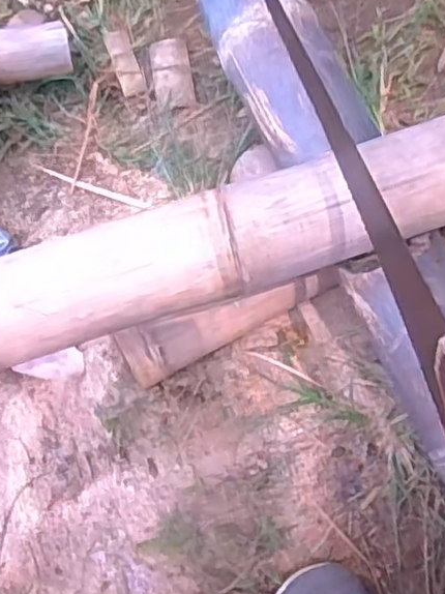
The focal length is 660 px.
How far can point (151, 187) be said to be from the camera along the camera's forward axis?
0.793 m

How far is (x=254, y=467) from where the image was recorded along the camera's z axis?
0.617 metres

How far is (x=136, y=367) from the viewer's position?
0.609 meters

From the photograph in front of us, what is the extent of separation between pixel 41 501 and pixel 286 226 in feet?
1.171

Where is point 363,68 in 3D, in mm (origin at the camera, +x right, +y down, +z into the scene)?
(171, -275, 825)

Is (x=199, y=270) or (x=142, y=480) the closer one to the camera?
(x=199, y=270)

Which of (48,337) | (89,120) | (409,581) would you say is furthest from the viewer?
(89,120)

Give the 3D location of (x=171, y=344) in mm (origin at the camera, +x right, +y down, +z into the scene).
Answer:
(-48, 44, 612)

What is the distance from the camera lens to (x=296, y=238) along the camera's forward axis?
0.506 meters

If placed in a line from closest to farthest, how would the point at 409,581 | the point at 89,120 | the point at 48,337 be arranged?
1. the point at 48,337
2. the point at 409,581
3. the point at 89,120

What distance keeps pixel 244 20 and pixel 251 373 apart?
331 mm

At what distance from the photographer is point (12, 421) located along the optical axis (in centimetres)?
66.5

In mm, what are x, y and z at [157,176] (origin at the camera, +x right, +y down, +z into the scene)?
(-76, -141, 788)

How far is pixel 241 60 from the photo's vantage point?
0.638 metres

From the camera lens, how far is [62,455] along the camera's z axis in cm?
64.2

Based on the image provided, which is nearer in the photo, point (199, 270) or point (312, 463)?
point (199, 270)

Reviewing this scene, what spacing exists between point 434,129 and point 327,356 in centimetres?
23.8

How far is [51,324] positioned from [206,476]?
227 mm

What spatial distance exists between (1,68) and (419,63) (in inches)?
19.83

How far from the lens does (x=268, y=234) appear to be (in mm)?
498

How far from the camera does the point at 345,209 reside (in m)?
0.506

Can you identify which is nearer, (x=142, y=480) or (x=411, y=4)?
(x=142, y=480)

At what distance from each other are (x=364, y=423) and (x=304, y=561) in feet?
0.460
